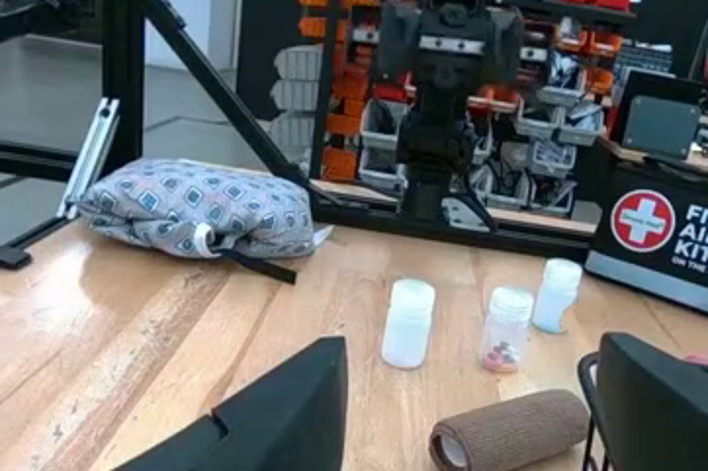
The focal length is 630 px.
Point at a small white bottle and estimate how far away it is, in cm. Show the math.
Position in the image: (413, 296)
Edge pixels: (400, 368), (415, 279)
Apparent span = √((415 - 400)² + (368 - 279)²) = 90 px
True span ≈ 6.8 cm
Distance from the camera = focal length × true span / apparent span = 630 × 6.8 / 90 = 47.6 cm
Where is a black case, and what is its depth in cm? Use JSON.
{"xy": [691, 249], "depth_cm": 65.3}
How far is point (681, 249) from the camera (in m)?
0.657
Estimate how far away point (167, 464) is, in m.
0.062
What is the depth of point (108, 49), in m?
0.688
